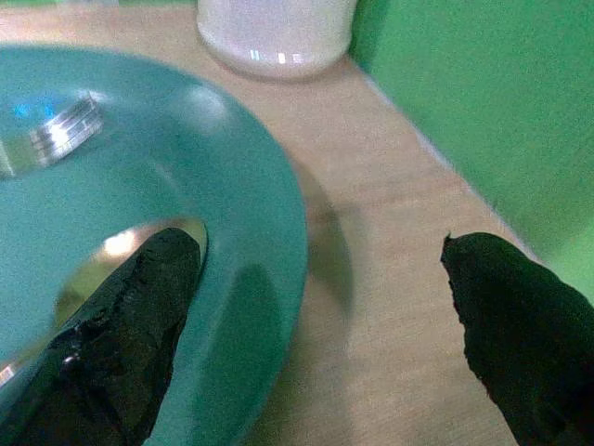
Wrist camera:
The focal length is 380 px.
### Say the depth of the spot at pixel (x=339, y=111). In cm, please. Number only.
23.6

### Estimate depth: the spot at pixel (x=38, y=98). In cm, please. Number only.
18.2

### Nearer to camera: the spot at pixel (x=377, y=169), or the spot at pixel (x=295, y=414)?
spot at pixel (x=295, y=414)

### Is the spot at pixel (x=525, y=153) nearer than 7.1 cm to the camera or not?
no

